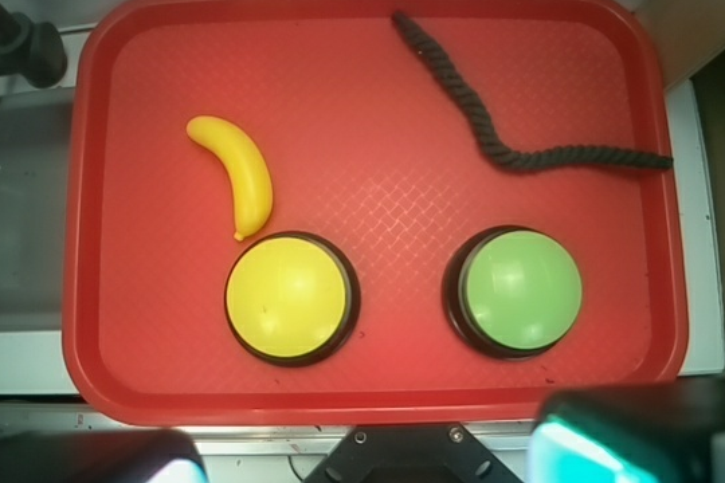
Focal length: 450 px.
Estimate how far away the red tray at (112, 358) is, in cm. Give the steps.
Actual size ≈ 43.1 cm
Edge pixels: (67, 212), (674, 195)
Apparent size = √((674 - 67)² + (212 - 195)²) = 607 px
Depth = focal length · actual size / apparent size = 450 · 43.1 / 607 = 32.0 cm
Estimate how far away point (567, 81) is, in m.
0.32
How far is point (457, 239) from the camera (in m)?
0.31
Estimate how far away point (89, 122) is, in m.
0.31
